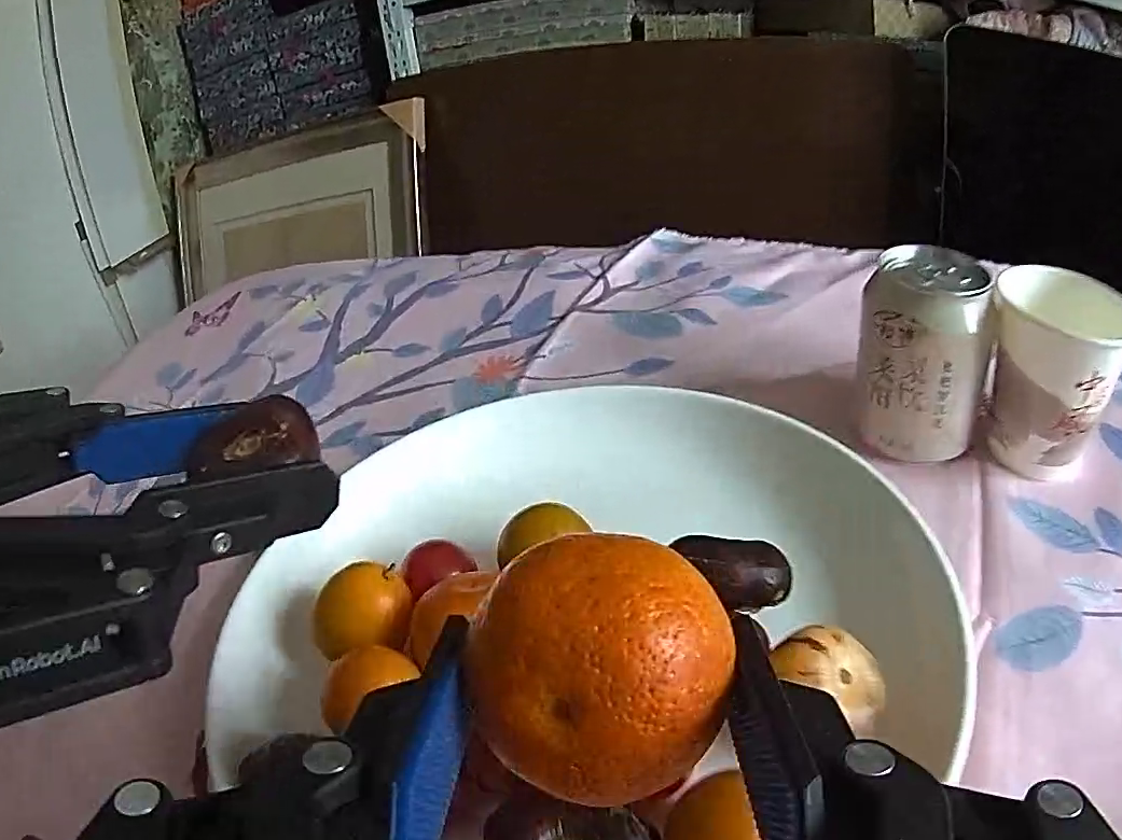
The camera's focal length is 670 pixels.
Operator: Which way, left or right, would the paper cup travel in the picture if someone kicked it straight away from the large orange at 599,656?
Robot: Right
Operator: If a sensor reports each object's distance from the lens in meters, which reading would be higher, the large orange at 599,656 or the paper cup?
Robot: The paper cup
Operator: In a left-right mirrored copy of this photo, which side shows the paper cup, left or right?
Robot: Left
